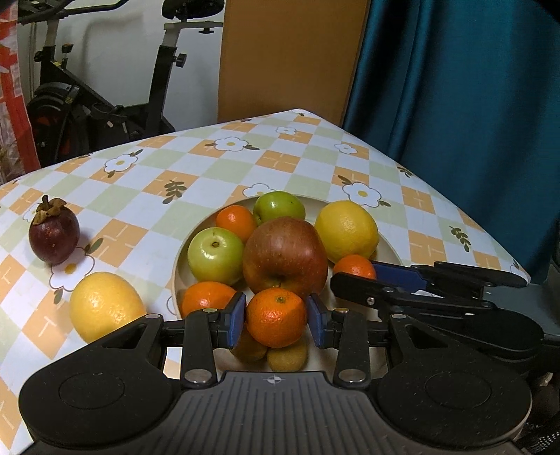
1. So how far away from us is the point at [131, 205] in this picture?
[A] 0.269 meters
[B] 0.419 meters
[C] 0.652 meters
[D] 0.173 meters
A
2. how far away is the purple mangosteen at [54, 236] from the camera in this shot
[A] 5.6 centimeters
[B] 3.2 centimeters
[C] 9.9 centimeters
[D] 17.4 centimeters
D
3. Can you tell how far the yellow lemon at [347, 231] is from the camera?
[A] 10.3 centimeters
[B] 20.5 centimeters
B
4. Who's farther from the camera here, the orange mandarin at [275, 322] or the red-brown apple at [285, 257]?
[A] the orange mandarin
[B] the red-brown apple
B
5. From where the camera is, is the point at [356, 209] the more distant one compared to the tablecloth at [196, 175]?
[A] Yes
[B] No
B
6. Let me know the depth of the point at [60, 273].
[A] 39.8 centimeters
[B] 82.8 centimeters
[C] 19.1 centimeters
C
